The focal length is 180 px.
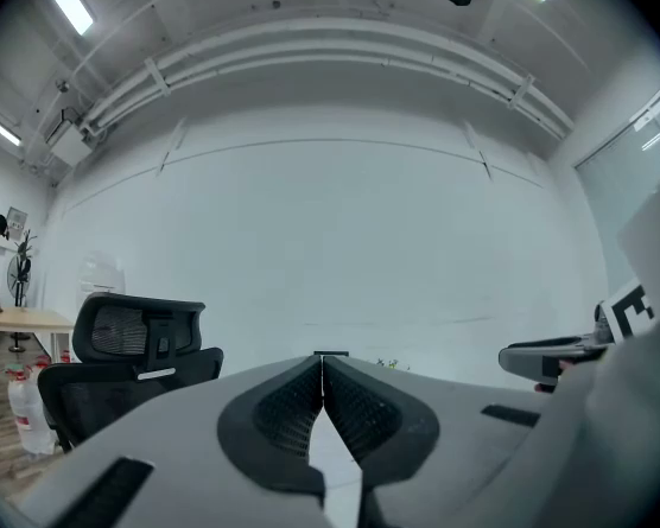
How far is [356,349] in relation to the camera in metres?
0.745

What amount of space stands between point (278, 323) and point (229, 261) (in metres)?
0.406

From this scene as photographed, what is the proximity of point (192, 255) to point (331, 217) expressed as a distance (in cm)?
80.0

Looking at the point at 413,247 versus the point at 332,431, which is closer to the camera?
the point at 332,431

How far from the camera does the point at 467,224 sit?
0.909 meters

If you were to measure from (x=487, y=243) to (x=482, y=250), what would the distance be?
2.83 inches

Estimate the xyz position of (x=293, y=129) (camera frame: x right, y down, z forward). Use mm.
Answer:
(-244, -943, 1080)

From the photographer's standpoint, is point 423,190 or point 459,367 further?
point 423,190

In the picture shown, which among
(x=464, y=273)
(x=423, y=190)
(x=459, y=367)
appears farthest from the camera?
(x=423, y=190)

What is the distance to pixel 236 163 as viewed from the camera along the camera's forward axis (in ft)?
3.303

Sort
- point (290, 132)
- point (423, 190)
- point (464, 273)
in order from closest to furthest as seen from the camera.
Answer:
point (464, 273)
point (423, 190)
point (290, 132)

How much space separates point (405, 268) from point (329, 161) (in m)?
0.750

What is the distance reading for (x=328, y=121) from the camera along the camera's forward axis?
43.48 inches

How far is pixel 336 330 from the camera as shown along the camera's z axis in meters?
0.766

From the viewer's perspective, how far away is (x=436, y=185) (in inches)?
38.21

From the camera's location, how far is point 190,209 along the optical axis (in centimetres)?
92.8

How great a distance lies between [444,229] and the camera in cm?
89.7

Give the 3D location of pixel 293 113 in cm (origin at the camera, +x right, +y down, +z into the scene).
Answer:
(-26.6, -116.7, 113.9)

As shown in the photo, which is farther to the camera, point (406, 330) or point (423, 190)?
point (423, 190)

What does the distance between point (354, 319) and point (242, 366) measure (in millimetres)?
568

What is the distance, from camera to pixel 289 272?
83.2 cm

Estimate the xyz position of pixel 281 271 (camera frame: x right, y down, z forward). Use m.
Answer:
(-0.229, 0.033, 0.834)

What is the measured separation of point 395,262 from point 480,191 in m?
0.857
